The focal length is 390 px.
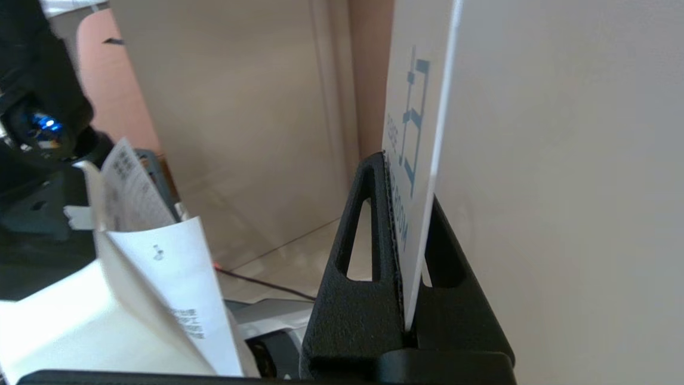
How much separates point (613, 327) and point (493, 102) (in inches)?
12.22

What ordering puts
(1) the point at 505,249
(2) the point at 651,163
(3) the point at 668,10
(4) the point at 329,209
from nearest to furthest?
(3) the point at 668,10 → (2) the point at 651,163 → (1) the point at 505,249 → (4) the point at 329,209

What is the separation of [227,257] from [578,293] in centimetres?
81.8

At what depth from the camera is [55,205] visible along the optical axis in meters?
0.214

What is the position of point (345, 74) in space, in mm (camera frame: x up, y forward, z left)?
(276, 900, -6)

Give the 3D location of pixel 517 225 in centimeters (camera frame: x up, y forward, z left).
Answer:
(-4.6, 52.2, -24.1)

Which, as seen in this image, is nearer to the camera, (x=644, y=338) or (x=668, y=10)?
(x=668, y=10)

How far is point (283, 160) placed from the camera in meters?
0.944

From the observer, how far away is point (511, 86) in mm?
424

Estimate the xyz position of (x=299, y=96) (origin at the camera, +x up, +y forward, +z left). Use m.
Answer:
(0.216, 0.863, 0.096)

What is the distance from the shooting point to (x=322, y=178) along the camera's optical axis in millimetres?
1048

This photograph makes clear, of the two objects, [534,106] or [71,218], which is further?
[534,106]

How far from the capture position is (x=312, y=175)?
40.29 inches

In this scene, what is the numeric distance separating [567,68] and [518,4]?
0.080 m

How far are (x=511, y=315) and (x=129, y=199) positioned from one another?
1.987 feet

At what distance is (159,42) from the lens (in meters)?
0.656

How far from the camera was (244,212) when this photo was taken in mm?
970

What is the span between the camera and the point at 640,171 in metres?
0.337

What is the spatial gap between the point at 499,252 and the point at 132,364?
51.6 centimetres

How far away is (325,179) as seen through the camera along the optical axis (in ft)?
3.457

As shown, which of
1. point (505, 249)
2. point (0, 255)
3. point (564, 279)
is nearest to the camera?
point (0, 255)

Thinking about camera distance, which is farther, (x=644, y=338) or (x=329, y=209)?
(x=329, y=209)

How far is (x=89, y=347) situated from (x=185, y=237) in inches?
2.80
